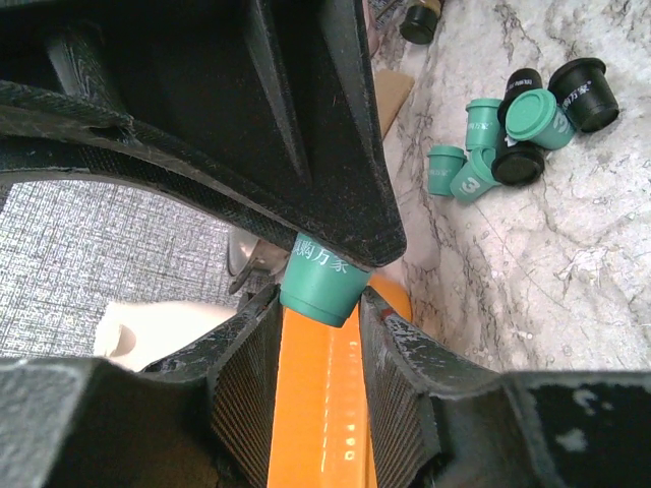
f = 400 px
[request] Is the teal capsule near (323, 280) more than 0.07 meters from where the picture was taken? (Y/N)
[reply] Y.
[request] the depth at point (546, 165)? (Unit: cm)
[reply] 29.9
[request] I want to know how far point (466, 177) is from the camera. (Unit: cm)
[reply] 32.9
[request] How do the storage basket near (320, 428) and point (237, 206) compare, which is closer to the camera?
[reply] point (237, 206)
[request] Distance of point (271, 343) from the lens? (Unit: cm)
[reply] 11.7
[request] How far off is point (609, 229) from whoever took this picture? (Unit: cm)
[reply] 24.8
